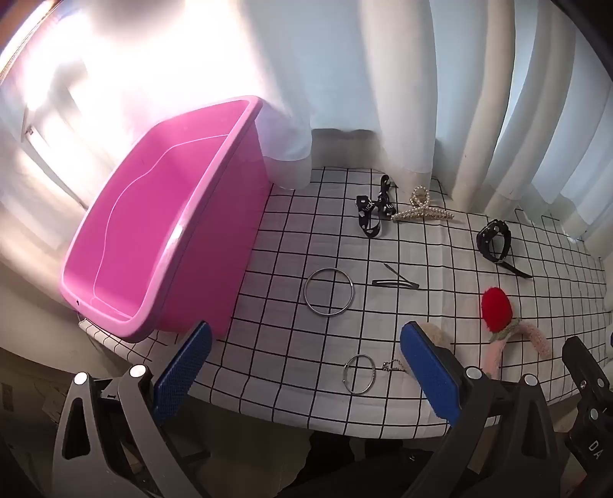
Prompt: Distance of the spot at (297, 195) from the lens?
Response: 0.413m

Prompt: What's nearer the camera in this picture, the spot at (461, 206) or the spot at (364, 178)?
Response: the spot at (461, 206)

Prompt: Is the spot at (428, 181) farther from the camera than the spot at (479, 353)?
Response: yes

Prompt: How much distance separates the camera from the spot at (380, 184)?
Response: 0.379m

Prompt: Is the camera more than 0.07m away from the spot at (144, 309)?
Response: yes

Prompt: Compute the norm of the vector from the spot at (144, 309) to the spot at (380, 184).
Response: 0.383m

